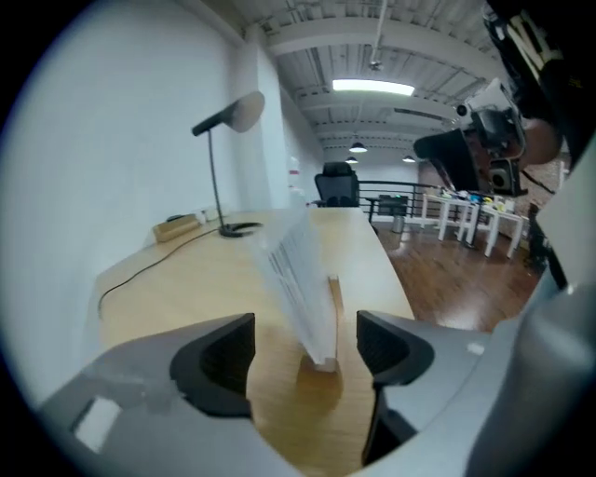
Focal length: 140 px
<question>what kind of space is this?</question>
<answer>It's an open indoor workspace, like an office or lab, with a high white ceiling.</answer>
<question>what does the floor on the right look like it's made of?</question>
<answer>Dark brown wood</answer>
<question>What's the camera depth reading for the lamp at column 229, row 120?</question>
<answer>About 0.337 m.</answer>
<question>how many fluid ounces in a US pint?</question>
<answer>16 fluid ounces</answer>
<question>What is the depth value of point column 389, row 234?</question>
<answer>Depth: 2.268 m.</answer>
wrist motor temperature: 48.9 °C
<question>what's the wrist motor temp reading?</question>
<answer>48.9 °C</answer>
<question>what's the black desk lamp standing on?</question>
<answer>The desk lamp is standing on the table, near the wall.</answer>
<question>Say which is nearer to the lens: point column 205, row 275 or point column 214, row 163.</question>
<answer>Point column 205, row 275 is closer to the camera.</answer>
